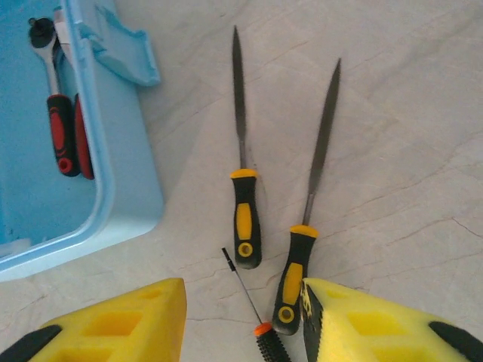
### Would pushing the yellow-black handle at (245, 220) away from the grey blade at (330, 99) send it rightward in this image?
no

### In a left-right flipped copy of this picture, which side would the yellow-black handle be on relative to the grey blade, right or left?
right

### If you cropped rows off the bottom of the photo one at a time, which of the grey blade or the yellow-black handle would disappear first?
the yellow-black handle

